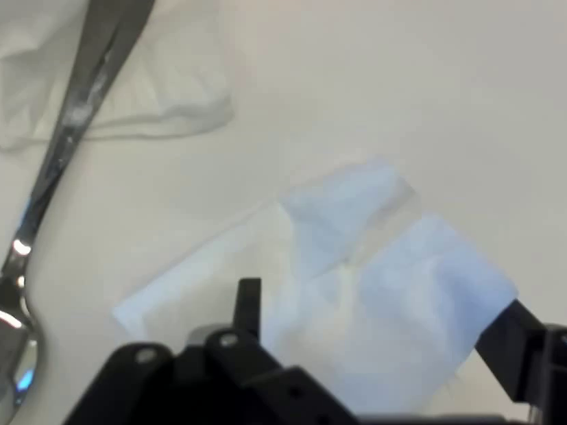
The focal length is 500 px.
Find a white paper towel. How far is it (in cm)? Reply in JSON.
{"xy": [385, 295], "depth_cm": 18.2}
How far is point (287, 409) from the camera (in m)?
0.089
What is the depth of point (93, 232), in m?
0.174
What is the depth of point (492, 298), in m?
0.147
